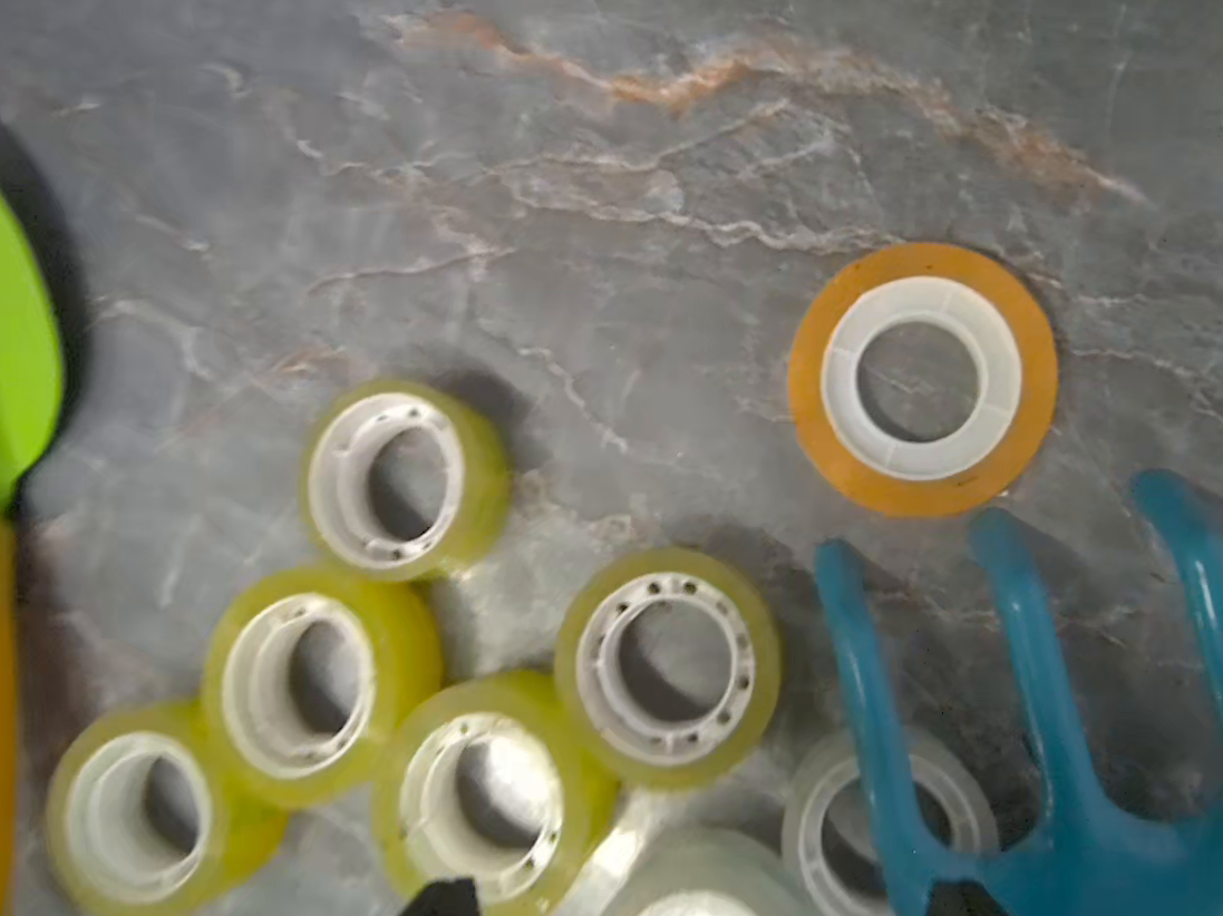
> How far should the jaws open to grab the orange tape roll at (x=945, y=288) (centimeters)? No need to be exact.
5
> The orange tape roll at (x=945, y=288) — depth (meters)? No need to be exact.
0.16
